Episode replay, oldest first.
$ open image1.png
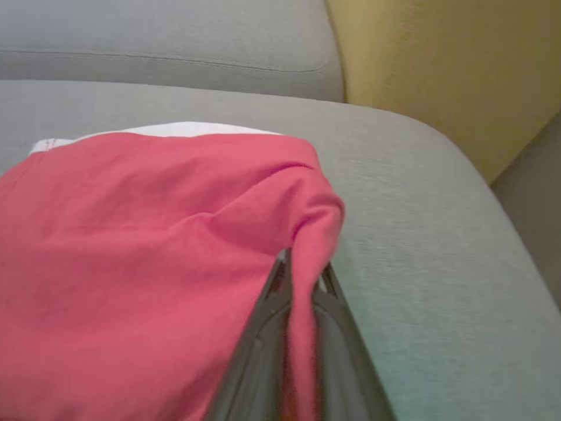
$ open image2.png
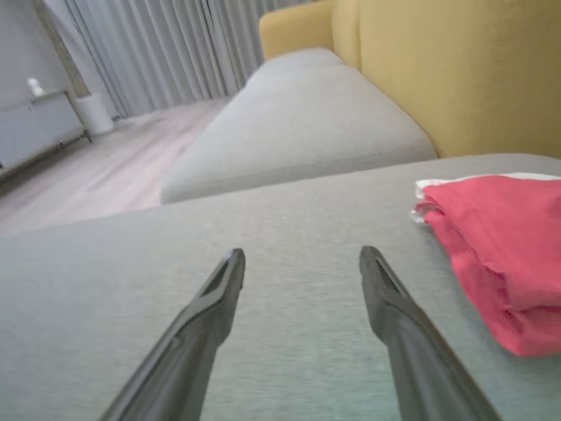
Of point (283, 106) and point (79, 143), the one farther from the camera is point (79, 143).
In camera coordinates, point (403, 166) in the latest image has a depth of 37.3 cm.
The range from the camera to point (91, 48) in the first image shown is 40.8 cm.
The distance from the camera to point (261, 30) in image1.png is 47.1 cm.
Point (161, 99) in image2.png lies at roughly 359.8 cm from the camera.
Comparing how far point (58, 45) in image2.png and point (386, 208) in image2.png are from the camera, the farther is point (58, 45) in image2.png.
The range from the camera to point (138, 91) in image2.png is 356.7 cm.
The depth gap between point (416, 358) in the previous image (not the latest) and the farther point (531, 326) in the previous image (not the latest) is 2.4 cm.
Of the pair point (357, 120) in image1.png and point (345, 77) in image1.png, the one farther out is point (345, 77) in image1.png.
